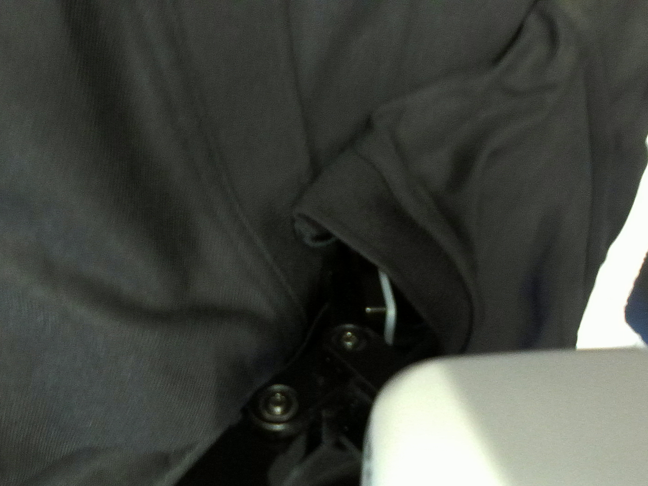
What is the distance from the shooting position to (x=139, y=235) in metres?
0.119

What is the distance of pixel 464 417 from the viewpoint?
68 mm

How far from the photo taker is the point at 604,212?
221 mm

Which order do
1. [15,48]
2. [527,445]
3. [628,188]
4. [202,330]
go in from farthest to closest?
[628,188], [202,330], [15,48], [527,445]

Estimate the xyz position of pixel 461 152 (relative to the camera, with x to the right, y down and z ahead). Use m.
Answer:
(0.047, -0.031, 0.166)

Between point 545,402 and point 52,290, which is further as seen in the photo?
point 52,290

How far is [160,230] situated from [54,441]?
0.082 meters

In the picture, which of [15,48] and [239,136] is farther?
[239,136]

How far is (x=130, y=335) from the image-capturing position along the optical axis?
12.5cm

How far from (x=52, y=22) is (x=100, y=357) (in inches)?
3.29

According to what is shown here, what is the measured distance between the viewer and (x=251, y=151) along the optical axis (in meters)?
0.136

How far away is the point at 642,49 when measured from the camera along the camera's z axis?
0.591ft

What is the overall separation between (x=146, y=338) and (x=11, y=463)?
63 mm

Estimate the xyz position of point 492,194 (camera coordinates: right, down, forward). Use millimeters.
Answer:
(63, -18, 179)

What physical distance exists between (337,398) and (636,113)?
18.1 cm

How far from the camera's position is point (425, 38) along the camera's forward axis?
0.150m

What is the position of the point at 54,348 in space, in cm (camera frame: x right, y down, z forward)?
(-7.4, 2.9, 12.8)

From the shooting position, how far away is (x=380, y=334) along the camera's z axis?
111 millimetres

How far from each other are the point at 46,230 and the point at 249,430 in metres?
0.066

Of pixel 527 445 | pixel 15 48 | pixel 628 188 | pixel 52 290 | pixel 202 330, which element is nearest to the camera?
pixel 527 445

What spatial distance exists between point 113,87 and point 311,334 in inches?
3.82

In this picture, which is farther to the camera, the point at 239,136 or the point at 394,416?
the point at 239,136

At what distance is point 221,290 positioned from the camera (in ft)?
0.456
